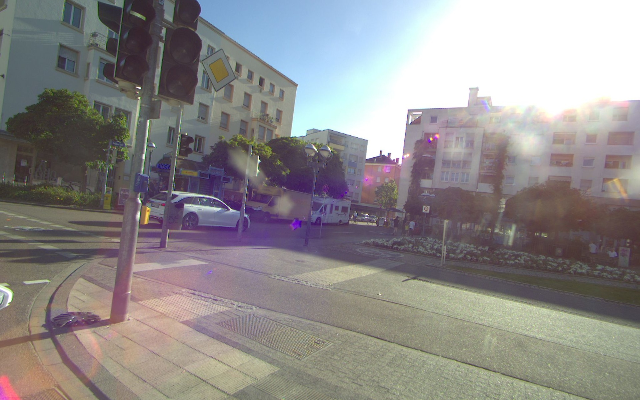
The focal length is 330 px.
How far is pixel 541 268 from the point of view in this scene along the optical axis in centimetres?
1384

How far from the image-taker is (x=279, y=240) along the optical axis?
14.7m

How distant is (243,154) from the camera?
86.1ft

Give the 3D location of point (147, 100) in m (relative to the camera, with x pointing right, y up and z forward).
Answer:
(-1.89, 1.14, 3.58)

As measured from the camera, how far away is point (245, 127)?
39.8 m

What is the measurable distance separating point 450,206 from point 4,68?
115ft

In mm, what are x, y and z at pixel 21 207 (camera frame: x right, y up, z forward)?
(-12814, 46, 14035)

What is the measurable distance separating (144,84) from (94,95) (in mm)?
26962

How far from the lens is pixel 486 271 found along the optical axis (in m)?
11.5

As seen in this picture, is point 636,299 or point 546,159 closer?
point 636,299

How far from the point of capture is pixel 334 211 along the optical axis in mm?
32613

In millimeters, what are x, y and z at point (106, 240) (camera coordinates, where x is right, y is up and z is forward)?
(-5598, -802, 8564)

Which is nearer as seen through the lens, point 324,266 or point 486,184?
point 324,266

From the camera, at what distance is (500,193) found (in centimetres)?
4580

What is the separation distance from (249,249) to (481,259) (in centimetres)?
980

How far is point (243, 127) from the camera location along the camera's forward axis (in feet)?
130

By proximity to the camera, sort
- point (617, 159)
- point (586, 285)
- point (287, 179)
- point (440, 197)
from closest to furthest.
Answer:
point (586, 285) → point (287, 179) → point (440, 197) → point (617, 159)

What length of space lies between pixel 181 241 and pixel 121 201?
10116 mm

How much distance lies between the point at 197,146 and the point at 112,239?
27.4 metres

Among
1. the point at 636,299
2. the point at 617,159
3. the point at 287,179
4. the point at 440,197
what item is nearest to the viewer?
the point at 636,299

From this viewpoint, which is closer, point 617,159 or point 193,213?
point 193,213

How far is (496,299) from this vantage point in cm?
754

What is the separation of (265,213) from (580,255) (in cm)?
2471
